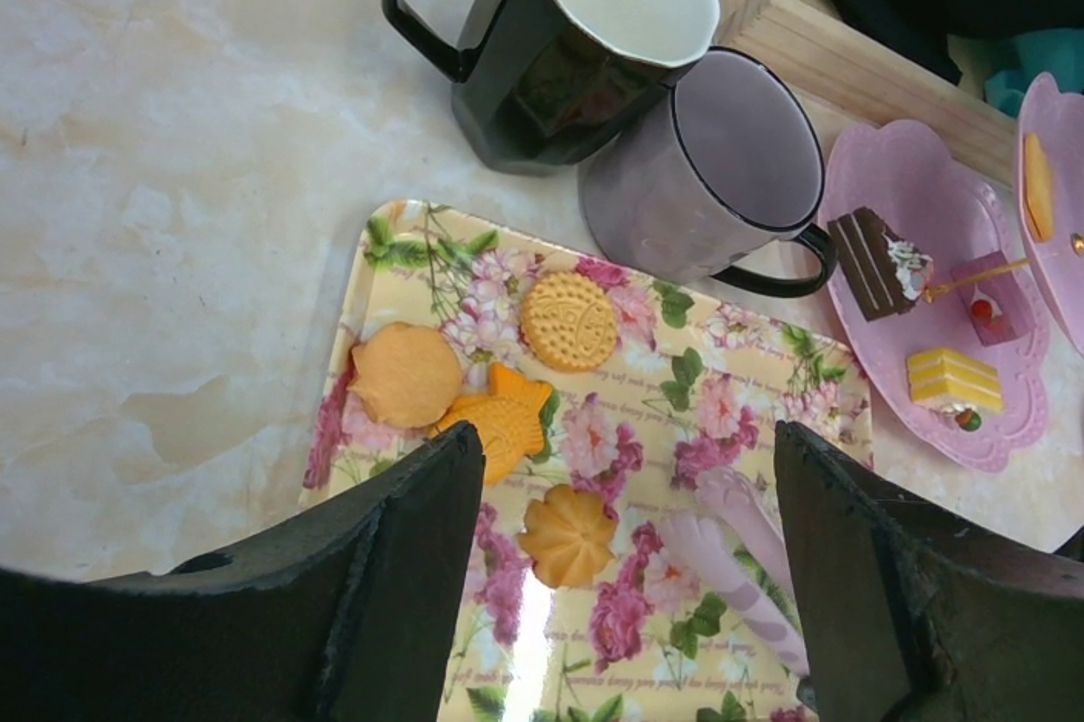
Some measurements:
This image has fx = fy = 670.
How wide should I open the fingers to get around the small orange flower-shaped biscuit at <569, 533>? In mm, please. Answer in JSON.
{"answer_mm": 36}
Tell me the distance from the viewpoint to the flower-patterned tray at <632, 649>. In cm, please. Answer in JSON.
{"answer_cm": 29.1}
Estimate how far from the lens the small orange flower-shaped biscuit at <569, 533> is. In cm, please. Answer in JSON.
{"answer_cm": 27.6}
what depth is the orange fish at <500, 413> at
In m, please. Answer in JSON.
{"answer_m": 0.269}
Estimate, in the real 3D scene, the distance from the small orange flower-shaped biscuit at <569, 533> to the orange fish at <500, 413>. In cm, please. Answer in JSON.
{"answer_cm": 5.8}
